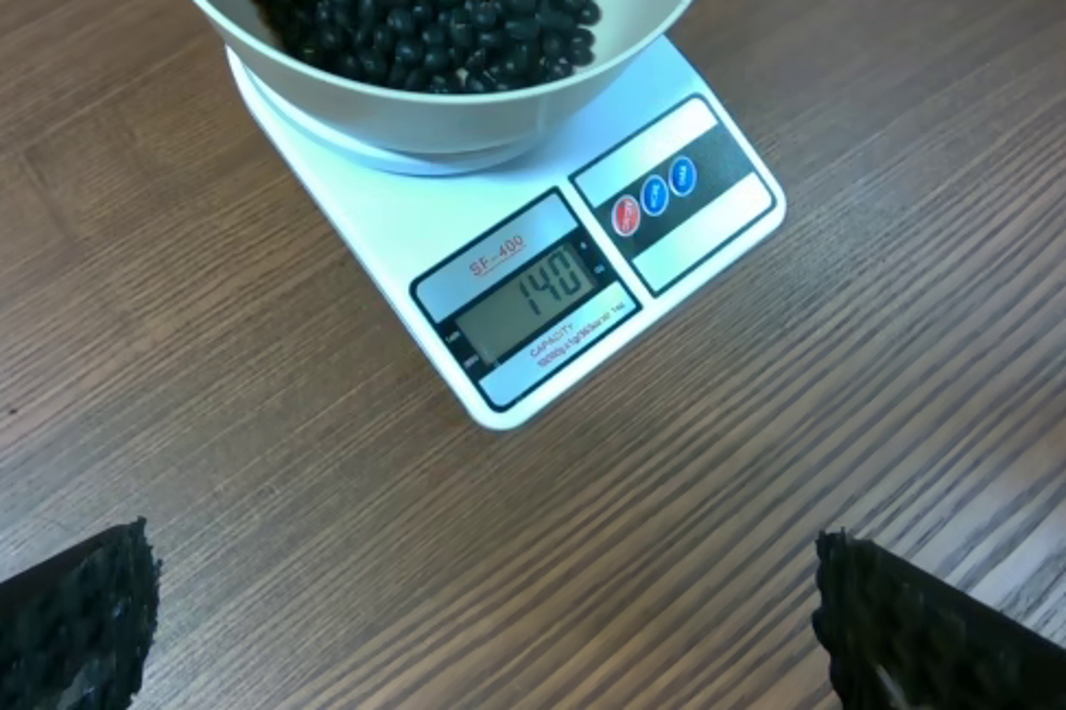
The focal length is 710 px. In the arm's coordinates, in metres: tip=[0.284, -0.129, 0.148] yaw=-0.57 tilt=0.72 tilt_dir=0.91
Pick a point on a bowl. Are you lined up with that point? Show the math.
Bowl: pixel (435, 110)
Spot straight below the gripper: (460, 531)
Gap right in the picture ≈ -0.012 m
Gap up in the picture ≈ 0.104 m
Picture right, in the arm's axes = (cos(yaw), sin(yaw)) = (cos(-0.57), sin(-0.57)) = (0.842, -0.540)
Picture up, in the arm's axes = (-sin(yaw), cos(yaw)) = (0.540, 0.842)
Move = gap right × picture right + gap up × picture up = -0.012 × (0.842, -0.540) + 0.104 × (0.540, 0.842) = (0.046, 0.094) m
Target = tip + move = (0.284, -0.129) + (0.046, 0.094) = (0.330, -0.035) m
Length of the move = √(0.046² + 0.094²) = 0.105 m
Lined up (within 0.02 m)? 0.105 ≥ 0.02, so no
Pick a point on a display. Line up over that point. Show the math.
Display: pixel (534, 282)
Spot straight below the gripper: (460, 531)
Gap right in the picture ≈ 0.023 m
Gap up in the picture ≈ 0.086 m
Picture right, in the arm's axes = (cos(yaw), sin(yaw)) = (cos(-0.57), sin(-0.57)) = (0.842, -0.540)
Picture up, in the arm's axes = (-sin(yaw), cos(yaw)) = (0.540, 0.842)
Move = gap right × picture right + gap up × picture up = 0.023 × (0.842, -0.540) + 0.086 × (0.540, 0.842) = (0.066, 0.060) m
Target = tip + move = (0.284, -0.129) + (0.066, 0.060) = (0.350, -0.069) m
Length of the move = √(0.066² + 0.060²) = 0.089 m
Lined up before moving (within 0.02 m)? 0.089 ≥ 0.02, so no
